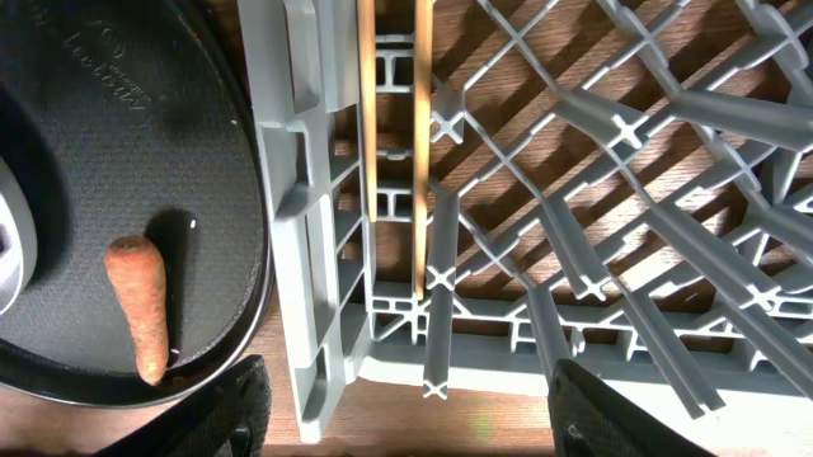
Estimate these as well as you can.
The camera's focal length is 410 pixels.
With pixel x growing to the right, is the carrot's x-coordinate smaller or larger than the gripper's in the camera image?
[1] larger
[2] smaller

2

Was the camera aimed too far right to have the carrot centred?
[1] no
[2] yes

2

